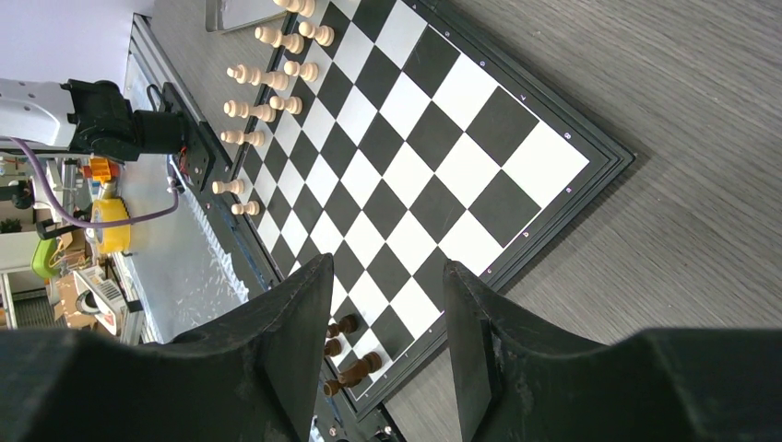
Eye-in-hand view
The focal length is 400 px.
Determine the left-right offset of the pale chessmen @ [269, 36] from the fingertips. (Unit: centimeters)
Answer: left: 10.4
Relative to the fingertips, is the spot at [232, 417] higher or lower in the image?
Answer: lower
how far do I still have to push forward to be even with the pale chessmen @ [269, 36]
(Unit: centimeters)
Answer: 25.8
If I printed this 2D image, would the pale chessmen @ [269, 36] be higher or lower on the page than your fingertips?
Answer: higher
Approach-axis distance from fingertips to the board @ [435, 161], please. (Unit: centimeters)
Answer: 12.5
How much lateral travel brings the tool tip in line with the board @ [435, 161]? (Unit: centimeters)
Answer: right: 3.2
